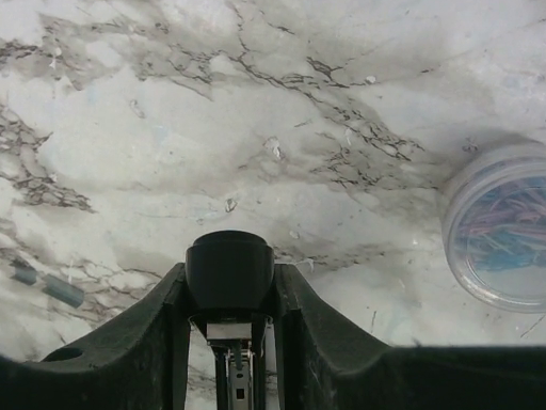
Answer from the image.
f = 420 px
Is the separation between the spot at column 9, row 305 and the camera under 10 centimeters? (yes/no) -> no
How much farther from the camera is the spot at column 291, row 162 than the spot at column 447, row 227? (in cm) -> 6.1
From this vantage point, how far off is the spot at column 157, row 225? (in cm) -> 27.2
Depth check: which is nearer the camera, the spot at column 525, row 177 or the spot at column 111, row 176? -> spot at column 525, row 177
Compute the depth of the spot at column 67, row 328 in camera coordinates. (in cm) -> 33.4
